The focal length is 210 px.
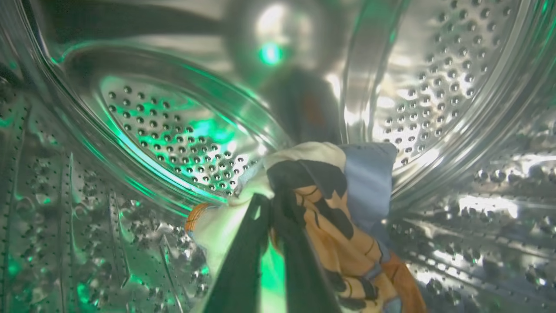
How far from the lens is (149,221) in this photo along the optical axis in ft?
0.860

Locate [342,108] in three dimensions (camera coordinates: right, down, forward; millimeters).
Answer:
(79, -49, 247)

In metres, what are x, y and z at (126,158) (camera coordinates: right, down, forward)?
(-0.191, 0.009, 0.268)

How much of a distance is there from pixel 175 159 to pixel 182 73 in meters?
0.119

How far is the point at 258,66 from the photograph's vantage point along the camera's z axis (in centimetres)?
23.2

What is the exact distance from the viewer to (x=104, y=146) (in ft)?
0.822

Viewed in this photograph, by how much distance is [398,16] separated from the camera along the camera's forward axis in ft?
0.621

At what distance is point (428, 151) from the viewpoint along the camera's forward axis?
0.803 ft

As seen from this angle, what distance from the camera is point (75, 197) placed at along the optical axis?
215 mm

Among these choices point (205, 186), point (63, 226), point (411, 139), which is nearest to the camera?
point (63, 226)

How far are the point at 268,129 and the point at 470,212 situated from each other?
242 mm

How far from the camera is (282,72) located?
0.232m

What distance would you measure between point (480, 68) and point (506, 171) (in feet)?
0.343

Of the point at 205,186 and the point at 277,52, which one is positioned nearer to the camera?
the point at 277,52

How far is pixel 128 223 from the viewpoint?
0.796 ft

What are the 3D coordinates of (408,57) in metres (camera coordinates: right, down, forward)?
(0.133, -0.093, 0.206)

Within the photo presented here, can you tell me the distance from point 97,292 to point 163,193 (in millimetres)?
128

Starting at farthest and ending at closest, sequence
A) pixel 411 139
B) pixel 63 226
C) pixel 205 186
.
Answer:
pixel 205 186 > pixel 411 139 > pixel 63 226

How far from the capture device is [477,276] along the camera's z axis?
0.593 feet

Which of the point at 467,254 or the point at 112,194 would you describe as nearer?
the point at 467,254

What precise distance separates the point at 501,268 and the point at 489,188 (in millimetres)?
76

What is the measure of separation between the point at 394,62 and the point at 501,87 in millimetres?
109
